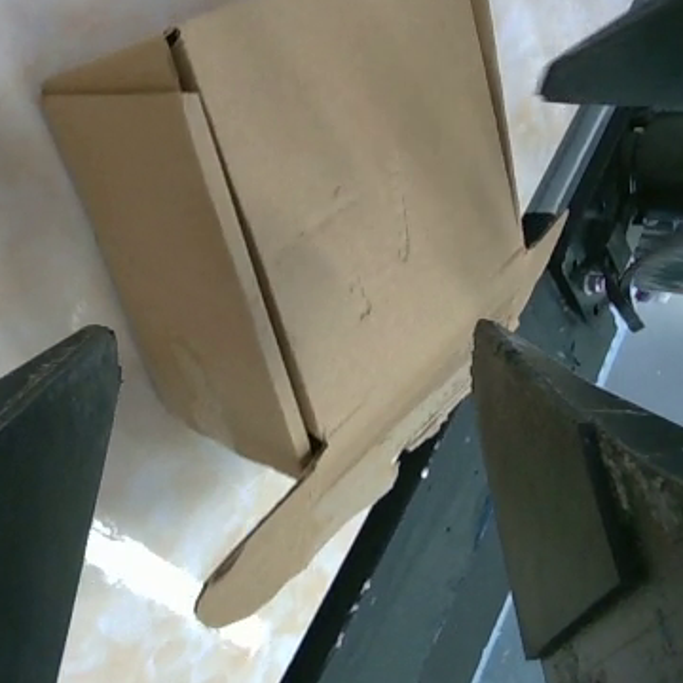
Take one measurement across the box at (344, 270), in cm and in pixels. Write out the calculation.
Physical size: about 12.2 cm
Edge pixels: (135, 335), (519, 217)
Size in the image = sqrt((519 - 135)^2 + (335 - 217)^2) = 402 px
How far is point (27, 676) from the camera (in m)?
0.101
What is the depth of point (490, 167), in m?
0.219
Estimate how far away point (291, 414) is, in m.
0.172
